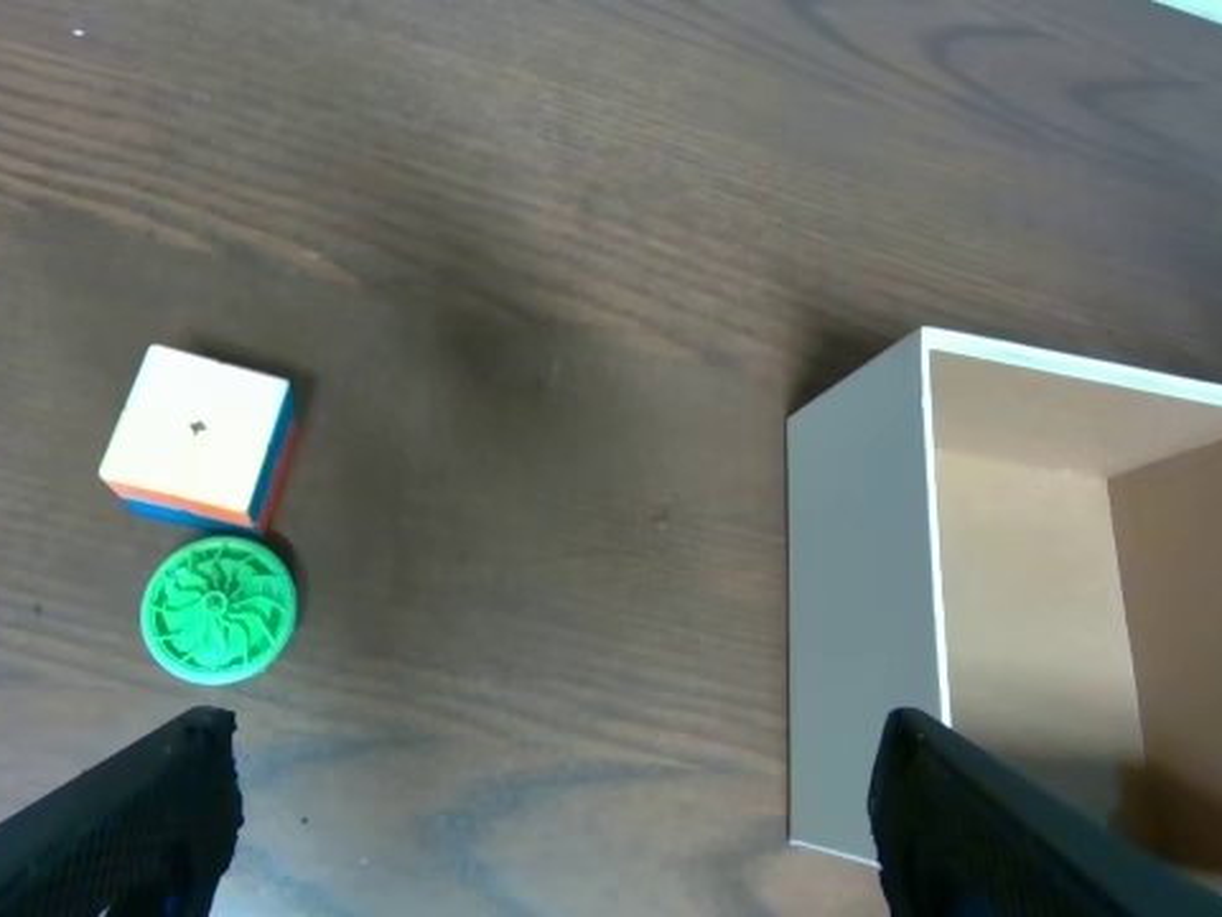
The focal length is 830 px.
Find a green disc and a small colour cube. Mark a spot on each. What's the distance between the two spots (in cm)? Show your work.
Green disc: at (217, 599), depth ≈ 28.8 cm
Small colour cube: at (194, 462), depth ≈ 27.6 cm
Offset in the image plane ≈ 4.8 cm
Depth offset = 28.8 − 27.6 = 1.2 cm
Distance = √(offset in the image plane² + depth offset²) = √(4.8² + 1.2²) = 4.9 cm
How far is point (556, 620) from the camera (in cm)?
34.0
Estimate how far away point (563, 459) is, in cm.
36.1
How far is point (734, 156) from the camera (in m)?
0.43
